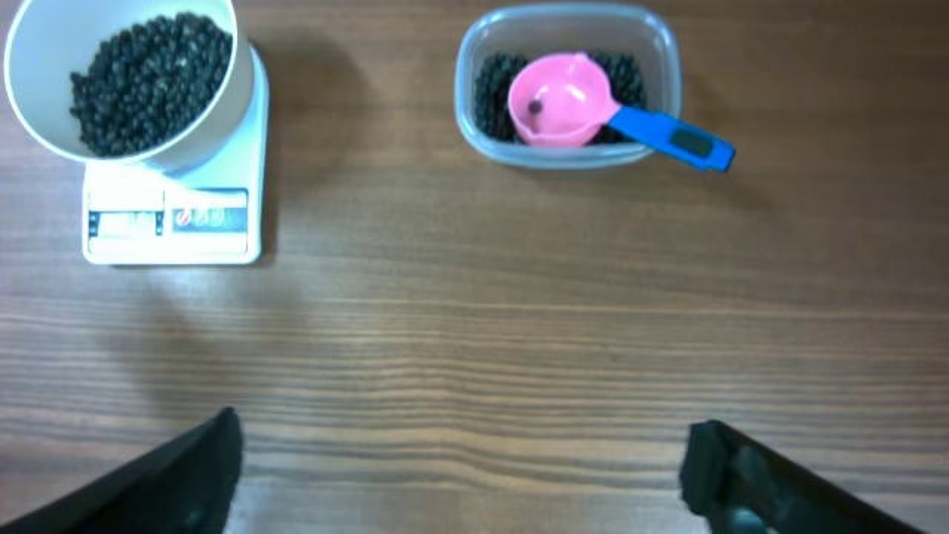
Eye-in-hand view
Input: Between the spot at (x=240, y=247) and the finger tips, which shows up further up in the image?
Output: the spot at (x=240, y=247)
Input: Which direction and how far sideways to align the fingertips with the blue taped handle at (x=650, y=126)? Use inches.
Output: right: 4.8
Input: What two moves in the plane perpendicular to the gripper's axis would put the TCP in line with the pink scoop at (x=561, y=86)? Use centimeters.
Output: right: 7.0, then up: 4.3
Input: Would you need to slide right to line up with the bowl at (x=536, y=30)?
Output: yes
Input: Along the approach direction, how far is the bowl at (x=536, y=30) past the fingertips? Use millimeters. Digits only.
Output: 336
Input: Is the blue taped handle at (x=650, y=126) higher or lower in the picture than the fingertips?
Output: higher
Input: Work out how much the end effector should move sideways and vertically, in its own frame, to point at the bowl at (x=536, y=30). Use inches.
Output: right: 1.9, then up: 3.3
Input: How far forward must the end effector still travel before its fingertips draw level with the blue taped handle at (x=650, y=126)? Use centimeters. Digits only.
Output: 26.6
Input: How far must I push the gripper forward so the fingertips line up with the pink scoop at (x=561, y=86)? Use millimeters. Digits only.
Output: 334
